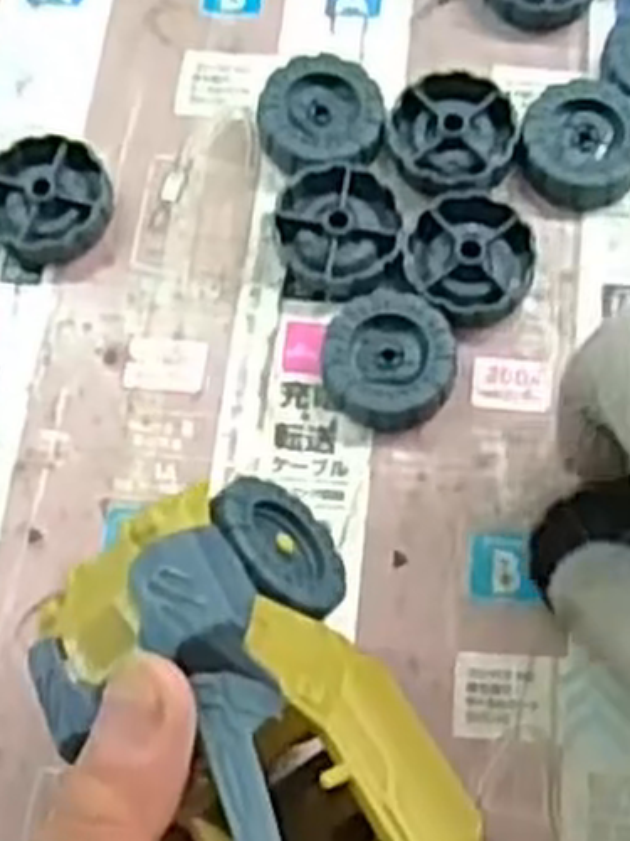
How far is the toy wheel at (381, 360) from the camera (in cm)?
38.9
